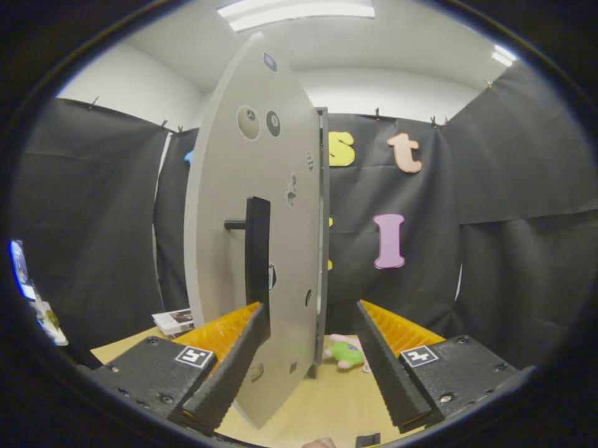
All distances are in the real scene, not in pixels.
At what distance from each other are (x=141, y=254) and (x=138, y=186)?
0.464 meters

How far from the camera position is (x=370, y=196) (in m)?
0.877

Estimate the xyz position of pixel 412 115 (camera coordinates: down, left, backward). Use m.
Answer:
(-0.894, -0.800, -1.044)

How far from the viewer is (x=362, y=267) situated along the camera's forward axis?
34.12 inches

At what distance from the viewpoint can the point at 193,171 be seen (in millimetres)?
146

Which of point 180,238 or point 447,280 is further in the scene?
point 180,238

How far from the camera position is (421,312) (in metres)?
0.772

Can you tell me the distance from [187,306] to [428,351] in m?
1.253

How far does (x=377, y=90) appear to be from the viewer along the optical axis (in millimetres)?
1128

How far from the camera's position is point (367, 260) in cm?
86.3

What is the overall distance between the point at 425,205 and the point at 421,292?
48.5 centimetres

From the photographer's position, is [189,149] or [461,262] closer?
[461,262]

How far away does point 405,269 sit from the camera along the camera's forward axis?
32.15 inches

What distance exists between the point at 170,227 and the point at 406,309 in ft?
4.527

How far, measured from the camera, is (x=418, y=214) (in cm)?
81.5

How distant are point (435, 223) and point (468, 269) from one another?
0.327 meters

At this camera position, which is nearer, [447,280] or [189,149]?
[447,280]

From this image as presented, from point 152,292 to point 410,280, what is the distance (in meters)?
1.458

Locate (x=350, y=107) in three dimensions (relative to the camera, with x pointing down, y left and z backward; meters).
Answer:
(-0.965, -0.361, -1.169)

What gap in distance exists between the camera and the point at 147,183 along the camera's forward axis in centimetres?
94.9

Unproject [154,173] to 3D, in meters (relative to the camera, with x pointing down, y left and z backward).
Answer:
(-0.372, 0.922, -0.989)
